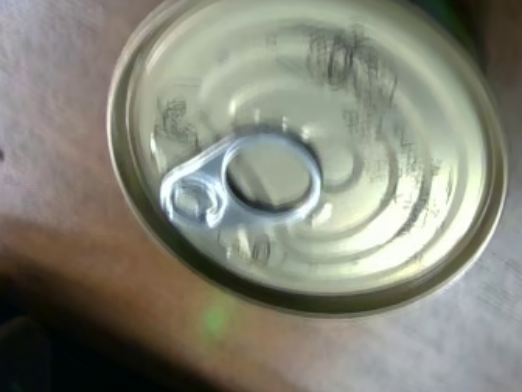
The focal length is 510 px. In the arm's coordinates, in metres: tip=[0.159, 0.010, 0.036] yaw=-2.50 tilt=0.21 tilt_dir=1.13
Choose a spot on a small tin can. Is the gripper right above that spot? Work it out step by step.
Small tin can: pixel (306, 143)
Spot straight below the gripper: (336, 284)
Offset right in the image ~ -0.006 m
Offset up in the image ~ 0.035 m
Image right, in the arm's axes = (cos(yaw), sin(yaw)) = (cos(-2.50), sin(-2.50)) = (-0.801, -0.598)
Image up, in the arm's axes = (-sin(yaw), cos(yaw)) = (0.598, -0.801)
Move = offset right * image right + offset up * image up = -0.006 * (-0.801, -0.598) + 0.035 * (0.598, -0.801) = (0.026, -0.024) m
Target = tip + move = (0.159, 0.010) + (0.026, -0.024) = (0.185, -0.014) m
Length of the move = sqrt(0.026**2 + (-0.024)**2) = 0.035 m
Lined up (within 0.02 m)? 0.035 >= 0.02, so no
